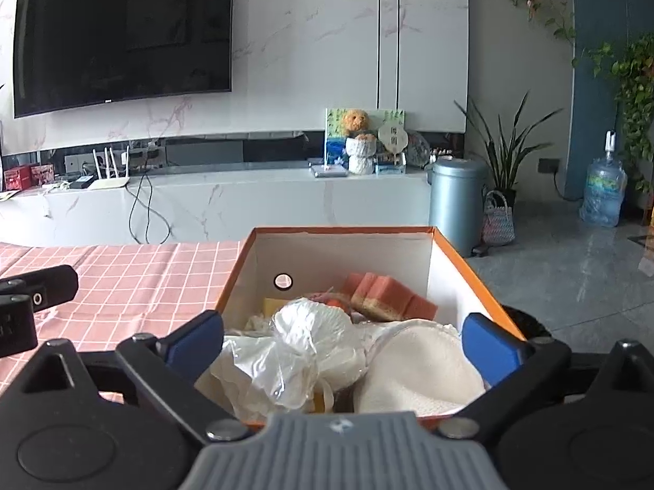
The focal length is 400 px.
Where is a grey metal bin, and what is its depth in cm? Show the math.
Position in the image: (457, 182)
Edges: (430, 204), (482, 209)
Span in the image = sqrt((482 - 430)**2 + (209 - 204)**2) = 52 px
Actual span ~ 22.5 cm
Distance = focal length * actual span / span in the image = 400 * 22.5 / 52 = 173.1 cm
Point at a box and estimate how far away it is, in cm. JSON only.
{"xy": [18, 179], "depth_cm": 157.2}
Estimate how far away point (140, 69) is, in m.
1.544
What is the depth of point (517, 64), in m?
1.950
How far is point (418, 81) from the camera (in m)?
1.887
